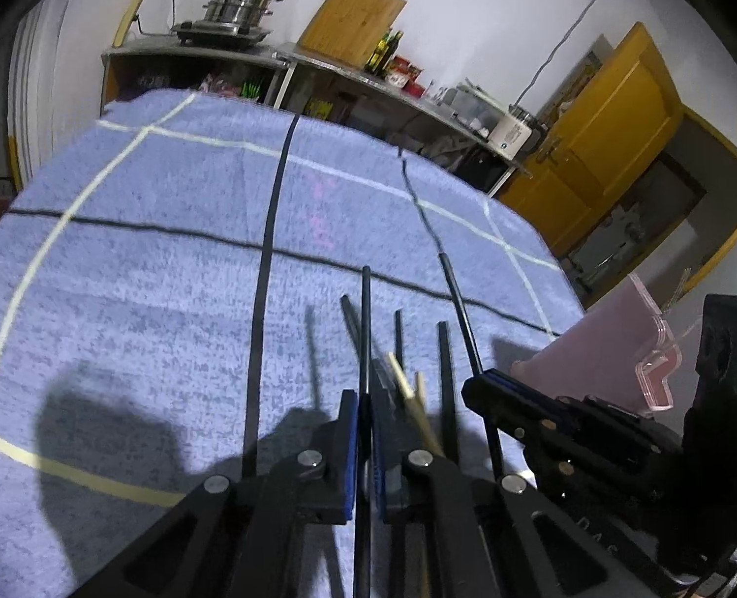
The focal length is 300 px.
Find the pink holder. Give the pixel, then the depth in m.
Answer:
[598,356], 0.172 m

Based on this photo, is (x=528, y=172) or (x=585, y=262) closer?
(x=528, y=172)

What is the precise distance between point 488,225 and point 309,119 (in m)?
0.31

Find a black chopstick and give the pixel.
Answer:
(366, 327)

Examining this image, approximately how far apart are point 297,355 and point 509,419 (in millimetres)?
113

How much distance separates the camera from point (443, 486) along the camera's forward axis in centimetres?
6.4

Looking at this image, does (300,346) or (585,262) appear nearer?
(300,346)

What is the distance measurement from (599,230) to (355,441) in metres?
3.93

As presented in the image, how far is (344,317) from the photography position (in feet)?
0.63

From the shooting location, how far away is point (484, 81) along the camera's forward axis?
1197 millimetres

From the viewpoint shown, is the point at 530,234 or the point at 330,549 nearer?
the point at 330,549

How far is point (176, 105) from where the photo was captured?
0.27 metres

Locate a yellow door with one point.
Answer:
(607, 129)

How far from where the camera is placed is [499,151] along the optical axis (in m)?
1.08

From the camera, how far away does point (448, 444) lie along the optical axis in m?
0.17

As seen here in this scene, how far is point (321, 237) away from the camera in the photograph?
0.23 meters

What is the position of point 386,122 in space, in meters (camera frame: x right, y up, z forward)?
(0.090, 0.867, 1.297)

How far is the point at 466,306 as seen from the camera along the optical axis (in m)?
0.26

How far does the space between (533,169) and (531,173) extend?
0.12 metres

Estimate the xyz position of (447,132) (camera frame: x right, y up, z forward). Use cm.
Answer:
(39.6, 83.8, 131.3)
